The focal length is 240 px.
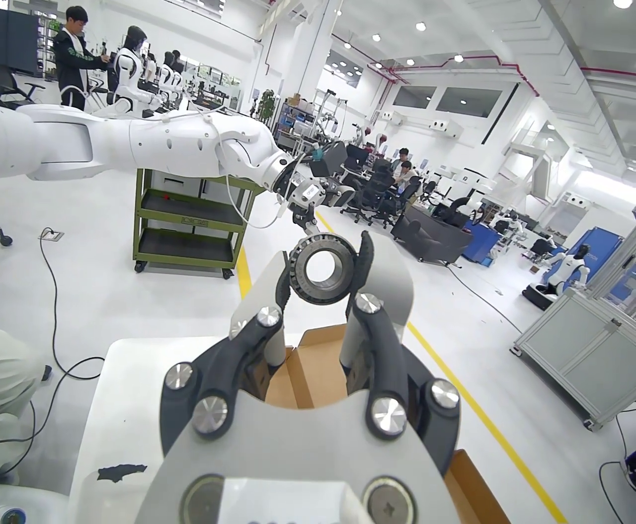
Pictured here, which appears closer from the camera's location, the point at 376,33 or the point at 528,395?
the point at 528,395

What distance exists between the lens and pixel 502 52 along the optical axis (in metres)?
3.548

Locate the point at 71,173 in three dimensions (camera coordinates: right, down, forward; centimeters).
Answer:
(-38.0, -12.4, 35.3)

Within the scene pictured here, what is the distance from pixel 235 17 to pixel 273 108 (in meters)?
2.700

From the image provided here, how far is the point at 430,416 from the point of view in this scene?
0.062m

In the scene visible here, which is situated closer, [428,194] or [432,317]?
[432,317]

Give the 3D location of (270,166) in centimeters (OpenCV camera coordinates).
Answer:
(-7.7, -15.6, 43.6)

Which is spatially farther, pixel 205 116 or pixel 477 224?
pixel 477 224

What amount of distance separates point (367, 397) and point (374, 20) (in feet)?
22.976

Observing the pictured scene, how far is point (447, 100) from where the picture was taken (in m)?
5.883

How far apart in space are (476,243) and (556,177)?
9.544 ft

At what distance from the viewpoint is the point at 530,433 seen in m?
1.494

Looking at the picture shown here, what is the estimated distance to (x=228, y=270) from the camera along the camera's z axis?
1.718 m

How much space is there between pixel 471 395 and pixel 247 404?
2.211 m

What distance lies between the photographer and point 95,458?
37.4cm

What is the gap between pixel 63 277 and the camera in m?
1.248

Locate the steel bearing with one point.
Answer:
[321, 271]

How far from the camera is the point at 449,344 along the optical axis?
6.836ft
